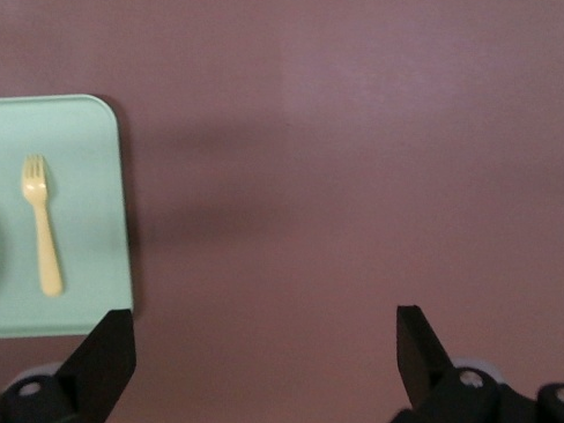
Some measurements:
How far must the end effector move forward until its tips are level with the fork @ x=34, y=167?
The fork @ x=34, y=167 is 32.5 cm ahead.
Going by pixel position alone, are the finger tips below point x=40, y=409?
No.
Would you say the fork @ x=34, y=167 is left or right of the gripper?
left
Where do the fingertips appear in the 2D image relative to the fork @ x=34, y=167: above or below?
In the 2D image, the fingertips are below the fork @ x=34, y=167.
